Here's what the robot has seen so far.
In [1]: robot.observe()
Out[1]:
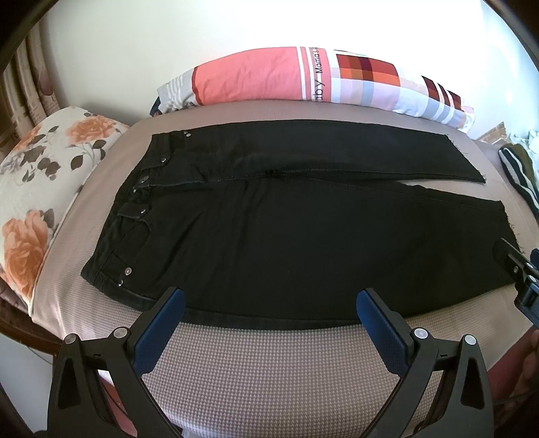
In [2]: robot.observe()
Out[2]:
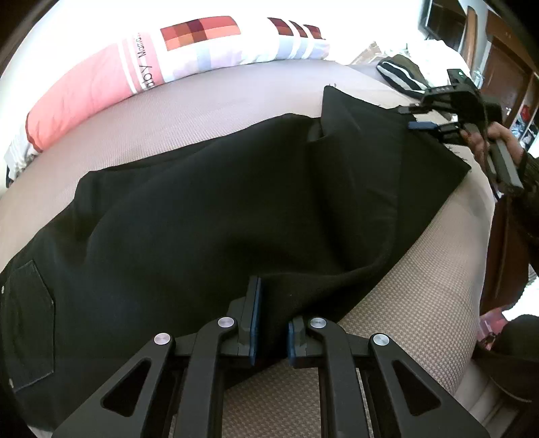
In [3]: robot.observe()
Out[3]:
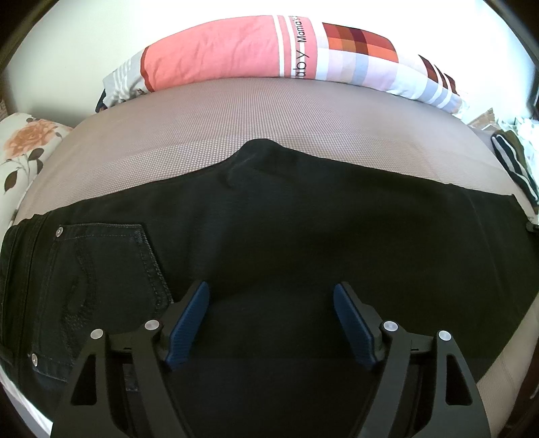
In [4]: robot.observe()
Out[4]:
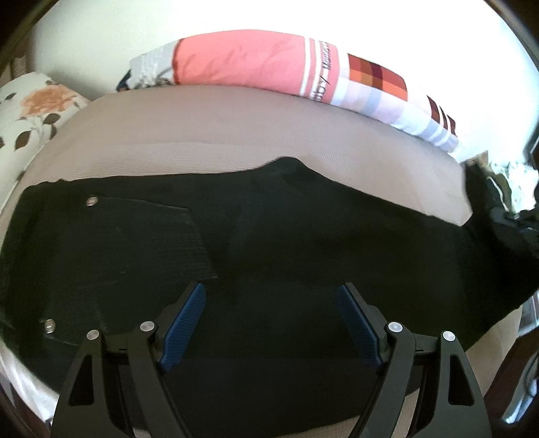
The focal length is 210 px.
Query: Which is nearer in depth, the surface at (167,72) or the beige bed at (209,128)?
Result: beige bed at (209,128)
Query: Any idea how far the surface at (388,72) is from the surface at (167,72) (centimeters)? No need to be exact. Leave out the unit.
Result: 52
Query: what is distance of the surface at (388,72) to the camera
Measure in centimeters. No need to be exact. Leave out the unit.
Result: 33
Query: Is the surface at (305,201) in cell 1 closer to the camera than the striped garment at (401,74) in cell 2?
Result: Yes.
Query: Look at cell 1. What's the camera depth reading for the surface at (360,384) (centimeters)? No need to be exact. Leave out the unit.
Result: 13
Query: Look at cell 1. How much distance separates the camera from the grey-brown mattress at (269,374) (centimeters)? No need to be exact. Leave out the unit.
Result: 15
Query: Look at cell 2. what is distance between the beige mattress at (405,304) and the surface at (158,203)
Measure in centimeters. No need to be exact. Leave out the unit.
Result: 20
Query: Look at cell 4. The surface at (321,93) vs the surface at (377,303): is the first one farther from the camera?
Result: Yes.
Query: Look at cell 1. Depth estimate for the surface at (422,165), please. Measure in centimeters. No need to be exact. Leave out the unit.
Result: 31
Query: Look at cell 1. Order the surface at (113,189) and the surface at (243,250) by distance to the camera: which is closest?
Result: surface at (243,250)
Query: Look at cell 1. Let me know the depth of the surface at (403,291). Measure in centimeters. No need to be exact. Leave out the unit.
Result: 18
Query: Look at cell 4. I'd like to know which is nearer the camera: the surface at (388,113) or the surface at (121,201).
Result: surface at (121,201)
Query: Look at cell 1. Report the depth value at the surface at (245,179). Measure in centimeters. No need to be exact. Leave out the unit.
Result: 29
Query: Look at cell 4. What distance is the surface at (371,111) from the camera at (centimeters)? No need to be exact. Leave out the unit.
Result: 41
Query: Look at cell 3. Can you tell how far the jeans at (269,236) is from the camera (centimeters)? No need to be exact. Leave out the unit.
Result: 13
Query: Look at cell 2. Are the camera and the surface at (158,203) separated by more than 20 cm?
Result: No.
